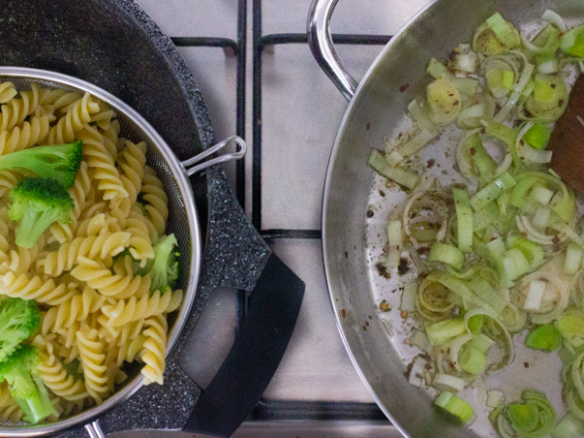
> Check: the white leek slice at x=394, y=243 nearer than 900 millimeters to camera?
yep
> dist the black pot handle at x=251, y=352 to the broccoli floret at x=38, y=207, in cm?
Close to 12.7 centimeters.
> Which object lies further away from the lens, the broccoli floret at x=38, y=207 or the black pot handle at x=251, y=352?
The more distant is the black pot handle.
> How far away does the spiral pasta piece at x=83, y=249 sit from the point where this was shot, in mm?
Close to 293 millimeters.
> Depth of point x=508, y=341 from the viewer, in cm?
It's about 36.1 centimeters away.
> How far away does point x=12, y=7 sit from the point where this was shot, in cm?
Maybe 32.1 centimeters.
